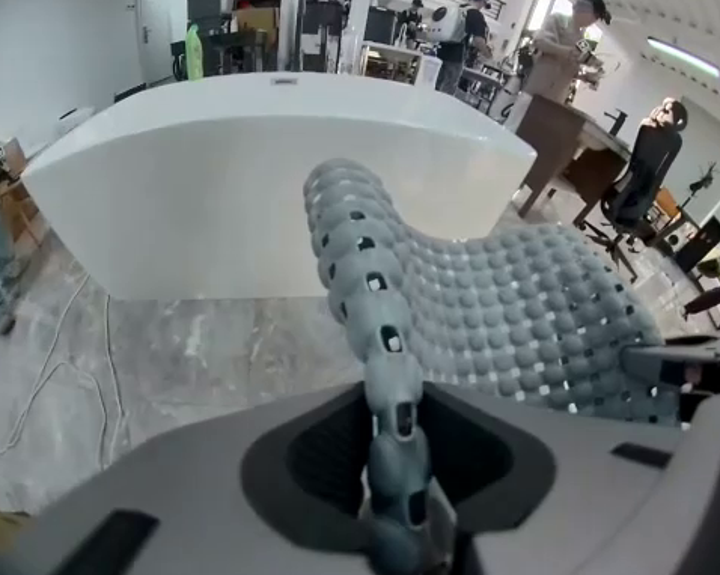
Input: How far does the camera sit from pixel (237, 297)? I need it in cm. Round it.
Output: I'd say 74 centimeters.
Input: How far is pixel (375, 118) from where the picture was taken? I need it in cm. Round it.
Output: Maybe 34 centimeters.
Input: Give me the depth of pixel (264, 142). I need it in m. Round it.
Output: The camera is 0.35 meters from pixel (264, 142).
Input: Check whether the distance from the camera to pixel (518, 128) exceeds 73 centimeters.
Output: Yes.
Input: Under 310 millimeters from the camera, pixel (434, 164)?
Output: No.
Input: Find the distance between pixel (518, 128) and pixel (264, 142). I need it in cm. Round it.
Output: Approximately 167 centimeters.
